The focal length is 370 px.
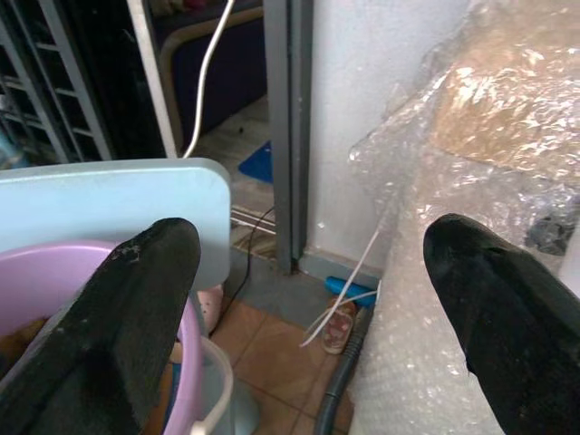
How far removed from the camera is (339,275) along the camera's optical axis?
106.7 cm

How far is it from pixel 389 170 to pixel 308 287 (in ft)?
2.904

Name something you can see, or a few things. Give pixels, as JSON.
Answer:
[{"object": "white cable", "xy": [206, 64]}]

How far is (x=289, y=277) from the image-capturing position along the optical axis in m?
1.101

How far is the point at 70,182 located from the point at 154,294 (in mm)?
410

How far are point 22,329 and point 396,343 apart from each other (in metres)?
0.439

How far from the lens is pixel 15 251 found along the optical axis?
1.316 ft

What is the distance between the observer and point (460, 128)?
0.177 meters

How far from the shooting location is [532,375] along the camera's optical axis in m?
0.062

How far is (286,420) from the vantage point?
847 mm

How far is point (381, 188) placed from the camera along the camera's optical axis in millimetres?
235

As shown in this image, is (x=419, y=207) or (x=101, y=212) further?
(x=101, y=212)

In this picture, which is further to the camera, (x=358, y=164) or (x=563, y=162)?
(x=358, y=164)

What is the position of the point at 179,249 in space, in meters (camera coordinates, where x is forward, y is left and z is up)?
(0.091, 0.028, -0.008)

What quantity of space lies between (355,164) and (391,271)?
3.11 inches

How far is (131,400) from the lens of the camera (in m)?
0.064

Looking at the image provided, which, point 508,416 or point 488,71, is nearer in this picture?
point 508,416

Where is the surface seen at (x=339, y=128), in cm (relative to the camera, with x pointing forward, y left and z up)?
(84.3, -10.5, 20.2)
